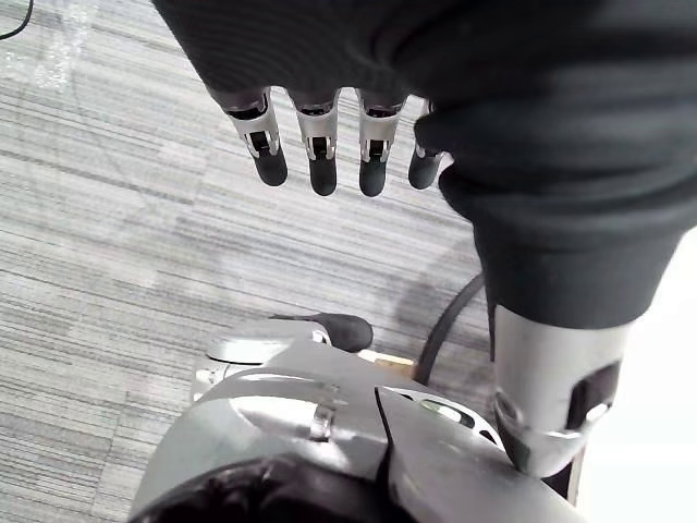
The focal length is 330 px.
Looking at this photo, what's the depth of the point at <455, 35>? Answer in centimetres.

It's roughly 4.9 centimetres from the lens.

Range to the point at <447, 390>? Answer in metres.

Close to 0.566 metres.

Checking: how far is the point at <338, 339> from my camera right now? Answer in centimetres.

It's about 53.2 centimetres away.

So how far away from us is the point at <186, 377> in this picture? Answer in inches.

21.4 inches, roughly.

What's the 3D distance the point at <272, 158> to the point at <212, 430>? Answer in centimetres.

Roughly 12.6 centimetres.

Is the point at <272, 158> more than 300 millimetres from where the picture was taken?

no

